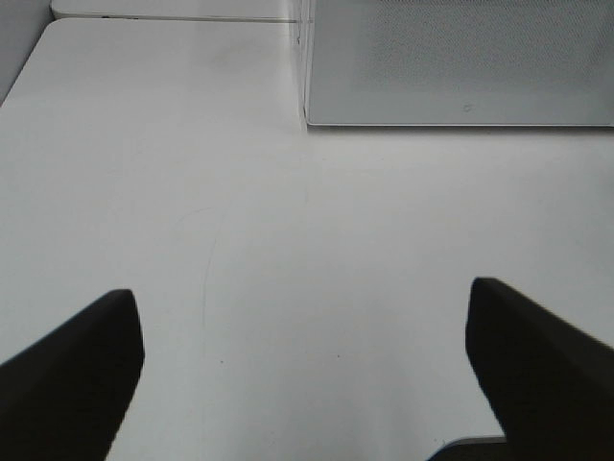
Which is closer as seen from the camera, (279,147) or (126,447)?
(126,447)

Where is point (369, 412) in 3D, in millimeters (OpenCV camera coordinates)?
(46, 144, 338)

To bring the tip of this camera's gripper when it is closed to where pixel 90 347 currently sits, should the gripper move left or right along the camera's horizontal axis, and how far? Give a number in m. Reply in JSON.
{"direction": "left", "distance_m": 0.043}

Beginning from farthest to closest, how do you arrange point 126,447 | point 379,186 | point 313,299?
point 379,186 → point 313,299 → point 126,447

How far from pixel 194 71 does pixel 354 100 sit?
0.751 ft

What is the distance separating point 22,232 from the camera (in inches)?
16.92

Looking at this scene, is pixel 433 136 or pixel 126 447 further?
pixel 433 136

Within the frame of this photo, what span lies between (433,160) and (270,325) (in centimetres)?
25.7

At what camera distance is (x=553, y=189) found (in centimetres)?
48.9

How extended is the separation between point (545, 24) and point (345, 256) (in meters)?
0.290

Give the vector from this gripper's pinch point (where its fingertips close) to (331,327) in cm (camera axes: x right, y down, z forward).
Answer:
(2.1, 6.2, 26.0)

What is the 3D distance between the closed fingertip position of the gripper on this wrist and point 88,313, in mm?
51

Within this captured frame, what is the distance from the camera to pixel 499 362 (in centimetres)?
10.6

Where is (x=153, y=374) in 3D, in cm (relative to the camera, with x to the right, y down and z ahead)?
(-11.1, 12.1, 35.0)

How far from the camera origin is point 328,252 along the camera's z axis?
1.405 feet

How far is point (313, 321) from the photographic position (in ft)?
1.256

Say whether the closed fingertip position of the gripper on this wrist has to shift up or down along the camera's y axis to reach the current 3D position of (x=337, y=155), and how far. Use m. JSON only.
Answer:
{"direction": "up", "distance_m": 0.091}

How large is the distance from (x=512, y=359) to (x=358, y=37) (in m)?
0.392

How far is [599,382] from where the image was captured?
0.242ft

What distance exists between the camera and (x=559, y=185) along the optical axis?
0.493 meters

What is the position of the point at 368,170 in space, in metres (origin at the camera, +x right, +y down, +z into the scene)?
(0.067, -0.041, 0.497)

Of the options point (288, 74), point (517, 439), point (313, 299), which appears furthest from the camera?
point (288, 74)

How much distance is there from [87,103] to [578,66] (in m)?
0.538

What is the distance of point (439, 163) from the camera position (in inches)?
20.01

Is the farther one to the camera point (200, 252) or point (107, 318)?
point (200, 252)

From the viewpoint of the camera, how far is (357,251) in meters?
0.430

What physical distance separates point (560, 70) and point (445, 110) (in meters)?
0.118
